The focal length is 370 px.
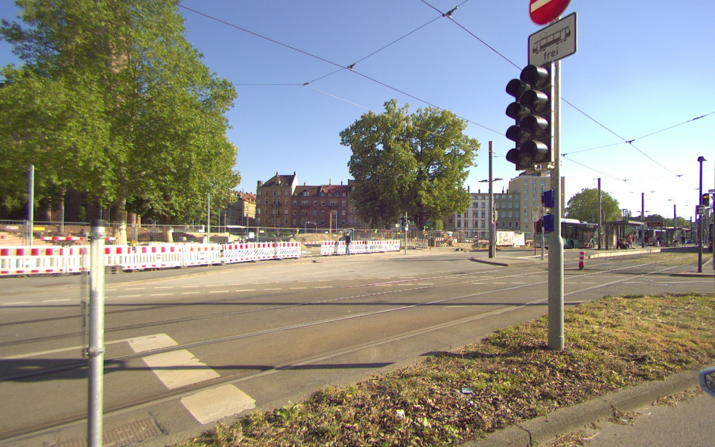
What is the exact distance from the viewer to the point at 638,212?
49.4 meters

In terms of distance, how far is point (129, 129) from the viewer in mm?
27087

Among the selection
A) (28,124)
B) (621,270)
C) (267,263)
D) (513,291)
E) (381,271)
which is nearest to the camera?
(513,291)

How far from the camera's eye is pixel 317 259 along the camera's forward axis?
22.5 meters

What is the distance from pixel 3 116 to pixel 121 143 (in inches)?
336

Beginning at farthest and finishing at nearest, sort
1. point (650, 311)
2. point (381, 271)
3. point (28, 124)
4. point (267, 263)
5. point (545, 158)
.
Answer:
point (28, 124) → point (267, 263) → point (381, 271) → point (650, 311) → point (545, 158)

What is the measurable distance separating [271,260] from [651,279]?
1642 centimetres

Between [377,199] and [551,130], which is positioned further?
[377,199]

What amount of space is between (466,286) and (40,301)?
32.6 feet

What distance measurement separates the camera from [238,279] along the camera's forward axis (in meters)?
11.8

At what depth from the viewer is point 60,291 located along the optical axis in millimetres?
9357

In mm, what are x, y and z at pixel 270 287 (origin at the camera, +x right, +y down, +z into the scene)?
(-2461, 1601, 10051)

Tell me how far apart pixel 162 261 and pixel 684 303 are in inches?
705

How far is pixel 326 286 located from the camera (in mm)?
9953

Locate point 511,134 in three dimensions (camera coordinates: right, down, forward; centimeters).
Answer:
(187, -109, 452)

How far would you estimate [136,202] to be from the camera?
61.4m

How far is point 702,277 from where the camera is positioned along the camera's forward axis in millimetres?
12642

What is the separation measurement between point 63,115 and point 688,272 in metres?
36.4

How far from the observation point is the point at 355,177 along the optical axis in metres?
55.9

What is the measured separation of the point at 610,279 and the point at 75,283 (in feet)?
54.2

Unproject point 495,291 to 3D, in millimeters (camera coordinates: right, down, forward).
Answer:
(3536, 1625, 9581)

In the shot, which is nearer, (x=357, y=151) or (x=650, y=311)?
(x=650, y=311)

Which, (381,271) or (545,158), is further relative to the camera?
(381,271)
